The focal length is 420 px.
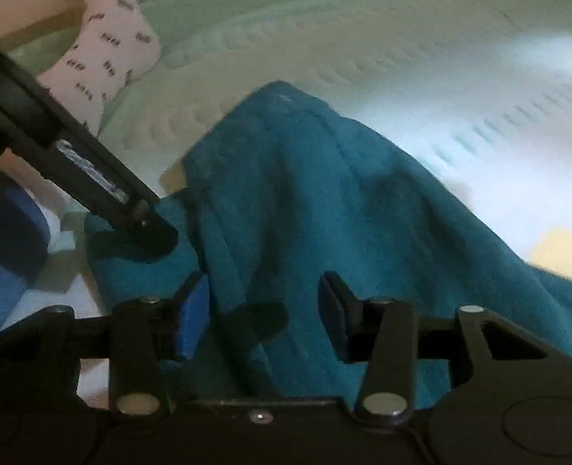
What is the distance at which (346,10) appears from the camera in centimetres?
50.6

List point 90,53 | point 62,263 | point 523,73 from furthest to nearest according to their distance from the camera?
1. point 523,73
2. point 90,53
3. point 62,263

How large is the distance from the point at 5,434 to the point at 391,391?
2.37 inches

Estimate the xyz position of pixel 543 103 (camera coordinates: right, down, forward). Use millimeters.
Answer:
(269, -126, 360)

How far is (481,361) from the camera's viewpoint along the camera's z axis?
0.229 ft

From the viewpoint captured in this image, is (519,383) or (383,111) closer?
(519,383)

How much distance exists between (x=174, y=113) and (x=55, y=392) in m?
0.328

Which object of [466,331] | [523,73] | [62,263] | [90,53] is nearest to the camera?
[466,331]

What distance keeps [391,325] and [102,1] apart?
1.347 feet

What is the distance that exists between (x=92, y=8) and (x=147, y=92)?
109 millimetres

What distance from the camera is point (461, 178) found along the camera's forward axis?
0.958 ft

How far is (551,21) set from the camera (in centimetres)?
52.9

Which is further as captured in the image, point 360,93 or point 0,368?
point 360,93

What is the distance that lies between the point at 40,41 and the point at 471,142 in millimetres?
502

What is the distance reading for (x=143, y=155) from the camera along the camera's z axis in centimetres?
31.4

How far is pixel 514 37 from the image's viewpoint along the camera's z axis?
0.468 metres

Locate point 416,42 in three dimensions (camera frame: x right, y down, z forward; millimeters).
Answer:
(158, -221, 442)

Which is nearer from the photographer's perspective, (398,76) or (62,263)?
(62,263)

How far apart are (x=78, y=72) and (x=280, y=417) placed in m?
0.360

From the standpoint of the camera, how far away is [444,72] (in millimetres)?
394

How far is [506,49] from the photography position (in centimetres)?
44.1

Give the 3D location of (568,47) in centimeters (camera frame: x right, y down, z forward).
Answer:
(41.5, -25.4, 46.2)

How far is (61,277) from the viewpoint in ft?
0.776
